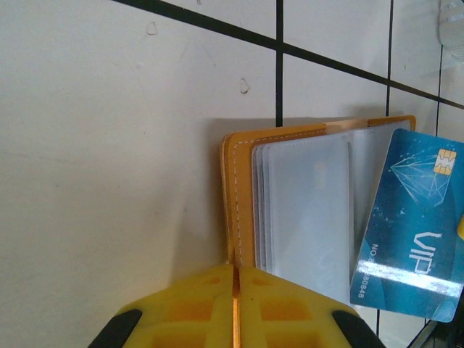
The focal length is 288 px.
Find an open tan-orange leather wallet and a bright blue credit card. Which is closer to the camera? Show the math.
Open tan-orange leather wallet: at (243, 197), depth ≈ 9.0 cm
Bright blue credit card: at (410, 225), depth ≈ 13.3 cm
Comparison: 9.0 < 13.3
Closer: open tan-orange leather wallet
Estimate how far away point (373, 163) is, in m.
0.138
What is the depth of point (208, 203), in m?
0.093
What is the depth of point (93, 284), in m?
0.072
